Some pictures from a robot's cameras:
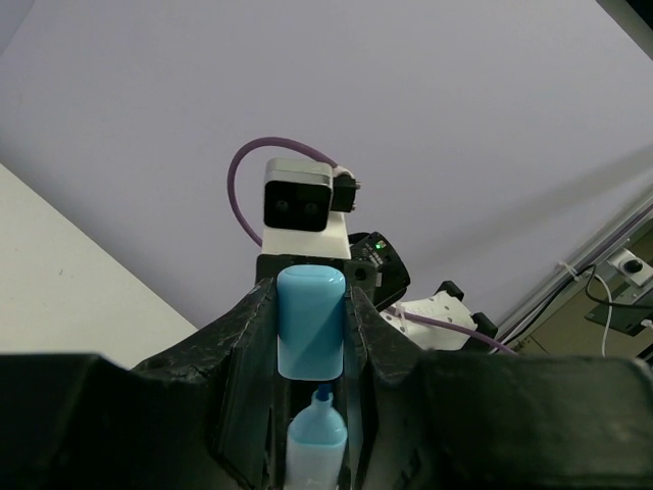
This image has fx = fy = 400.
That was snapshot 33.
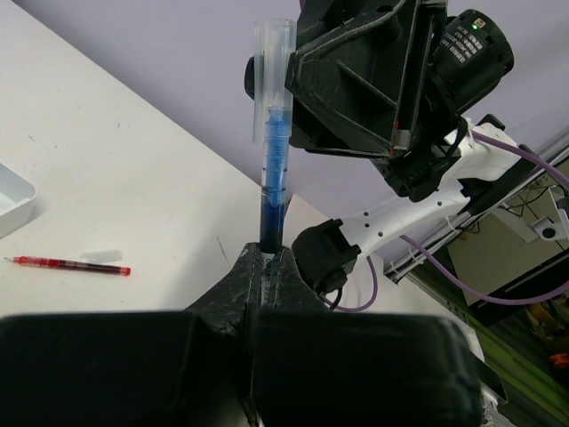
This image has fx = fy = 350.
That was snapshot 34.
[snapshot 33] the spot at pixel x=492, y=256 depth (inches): 28.0
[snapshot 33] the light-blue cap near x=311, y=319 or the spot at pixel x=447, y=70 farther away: spot at pixel x=447, y=70
